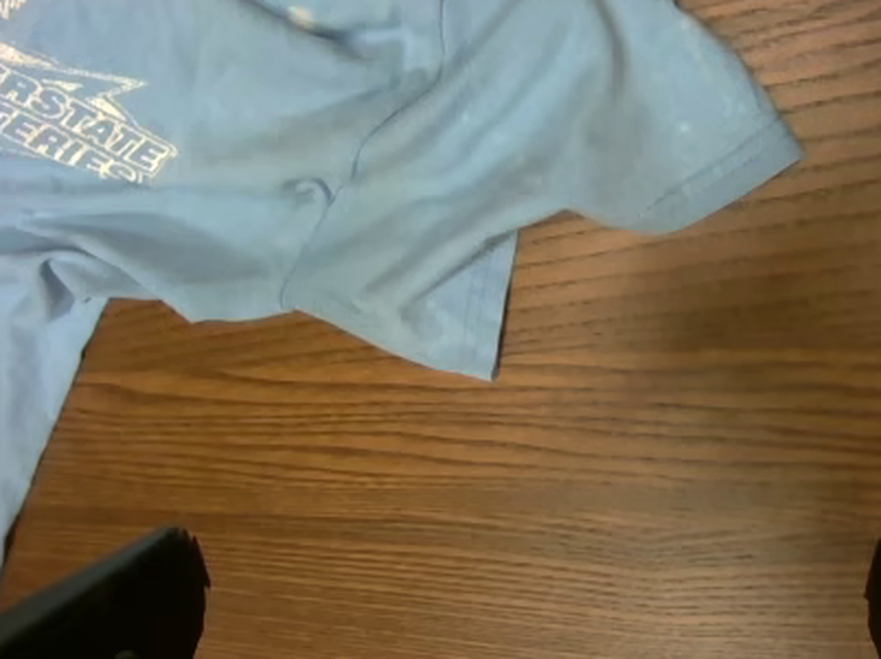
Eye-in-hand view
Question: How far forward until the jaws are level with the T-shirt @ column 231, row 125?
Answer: About 24.2 centimetres

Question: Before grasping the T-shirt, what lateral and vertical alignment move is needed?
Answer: 13.5 centimetres to the left / 1.4 centimetres up

